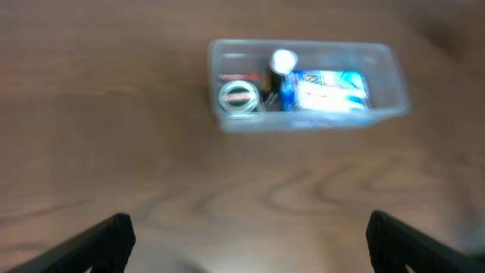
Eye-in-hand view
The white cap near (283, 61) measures 4 centimeters across.
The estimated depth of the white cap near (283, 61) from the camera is 37 centimeters.
